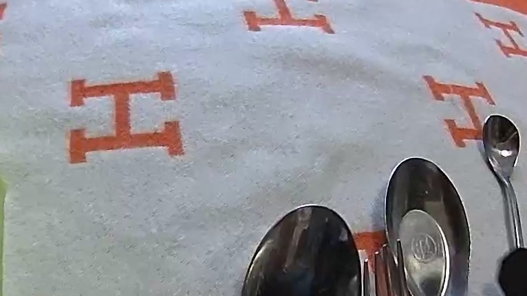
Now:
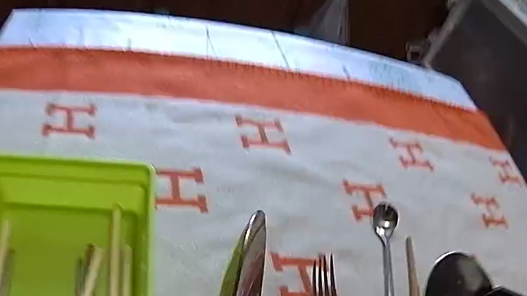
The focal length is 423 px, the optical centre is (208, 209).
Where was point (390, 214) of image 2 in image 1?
[507, 134]
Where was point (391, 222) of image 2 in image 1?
[510, 148]
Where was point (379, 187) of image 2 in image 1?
[480, 87]
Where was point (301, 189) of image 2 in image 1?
[359, 94]
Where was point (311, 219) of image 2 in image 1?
[381, 148]
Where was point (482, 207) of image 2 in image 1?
out of view
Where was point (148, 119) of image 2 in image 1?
[86, 6]
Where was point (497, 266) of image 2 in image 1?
out of view
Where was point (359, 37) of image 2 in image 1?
out of view
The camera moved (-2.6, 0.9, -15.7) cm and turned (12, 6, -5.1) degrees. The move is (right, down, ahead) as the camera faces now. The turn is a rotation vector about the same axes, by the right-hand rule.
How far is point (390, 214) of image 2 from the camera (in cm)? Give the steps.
Same point in image 1: (507, 134)
Lens distortion: too large to triangulate
Depth ≈ 34.8 cm
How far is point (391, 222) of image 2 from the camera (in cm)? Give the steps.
Same point in image 1: (510, 148)
Lens distortion: too large to triangulate
Depth ≈ 34.5 cm
